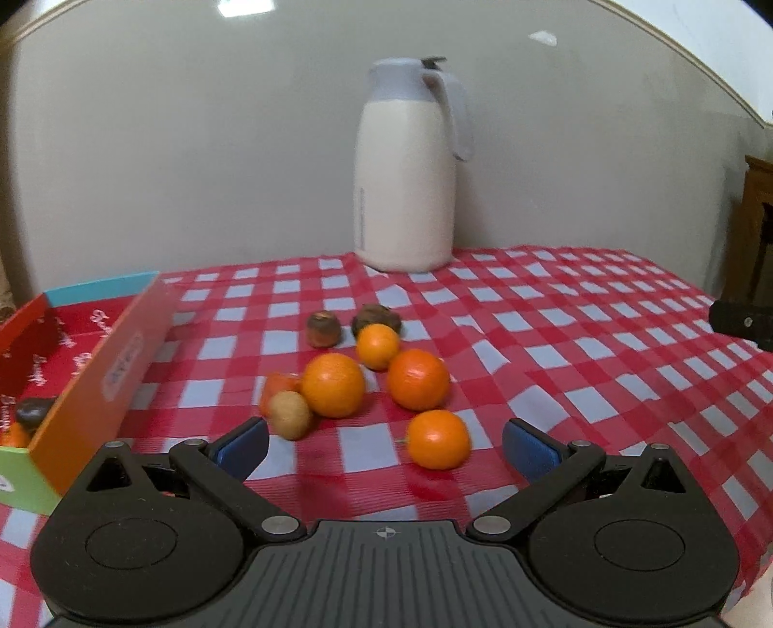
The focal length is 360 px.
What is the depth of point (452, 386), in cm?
24.6
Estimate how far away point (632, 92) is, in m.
0.479
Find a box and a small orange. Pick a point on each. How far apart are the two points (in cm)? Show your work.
Box: pixel (84, 345), depth ≈ 27.1 cm
Small orange: pixel (438, 443), depth ≈ 17.1 cm
Gap in the image plane ≈ 33.3 cm
Depth gap = 27.1 - 17.1 = 10.0 cm
Distance = √(gap in the image plane² + depth gap²) = √(33.3² + 10.0²) = 34.8 cm
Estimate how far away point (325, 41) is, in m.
0.385
